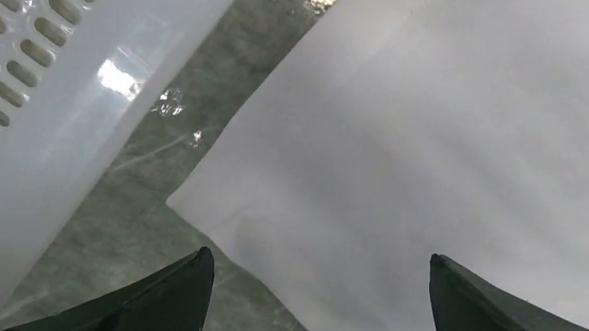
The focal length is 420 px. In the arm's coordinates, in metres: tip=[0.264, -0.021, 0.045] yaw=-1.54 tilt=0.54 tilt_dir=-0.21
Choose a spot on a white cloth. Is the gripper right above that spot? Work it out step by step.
White cloth: pixel (450, 116)
Spot straight below the gripper: (311, 222)
Error right in the image ≈ 0.057 m
Error up in the image ≈ 0.046 m
Image right, in the arm's axes = (cos(yaw), sin(yaw)) = (cos(-1.54), sin(-1.54)) = (0.031, -1.000)
Image up, in the arm's axes = (-sin(yaw), cos(yaw)) = (1.000, 0.031)
Move = error right × image right + error up × image up = 0.057 × (0.031, -1.000) + 0.046 × (1.000, 0.031) = (0.048, -0.056) m
New position = tip + move = (0.264, -0.021) + (0.048, -0.056) = (0.312, -0.077) m
Distance to move = √(0.048² + (-0.056)²) = 0.074 m
Lined up (within 0.02 m)? 0.074 ≥ 0.02, so no
